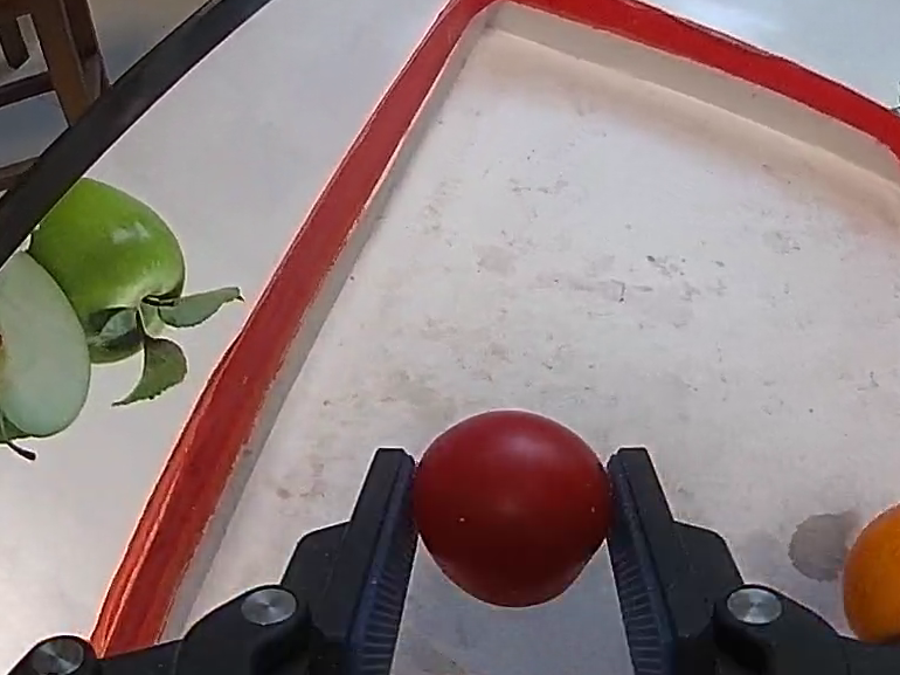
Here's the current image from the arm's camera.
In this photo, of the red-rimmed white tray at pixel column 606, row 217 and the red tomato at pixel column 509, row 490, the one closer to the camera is the red tomato.
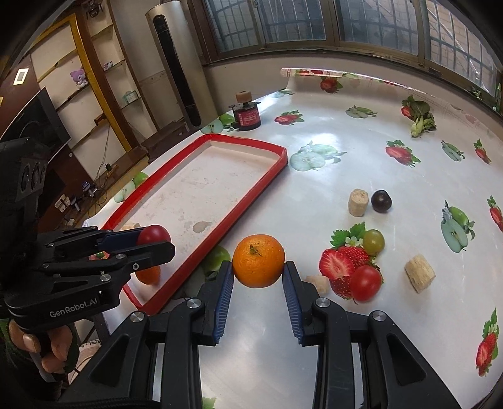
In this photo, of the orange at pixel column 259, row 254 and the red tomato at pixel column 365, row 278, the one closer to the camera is the orange.
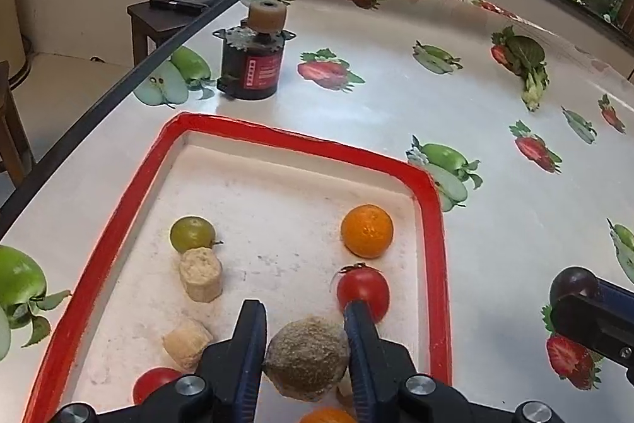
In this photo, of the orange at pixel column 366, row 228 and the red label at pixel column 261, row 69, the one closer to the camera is the orange.
